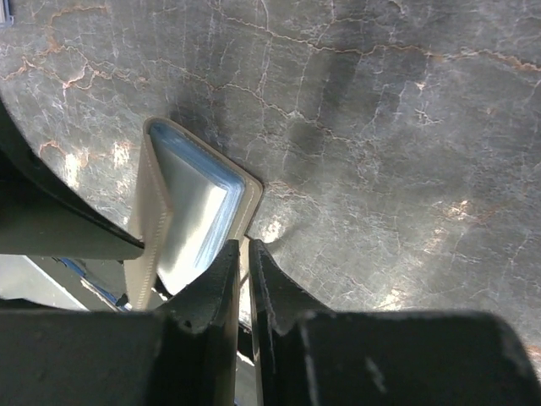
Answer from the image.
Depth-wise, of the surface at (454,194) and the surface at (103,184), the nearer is the surface at (454,194).
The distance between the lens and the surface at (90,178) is 29 centimeters.
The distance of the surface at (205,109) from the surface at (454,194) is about 13 centimeters.
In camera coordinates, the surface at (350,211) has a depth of 18 centimeters.
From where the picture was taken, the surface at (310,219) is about 19 centimeters away.
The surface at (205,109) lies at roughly 20 centimeters from the camera.
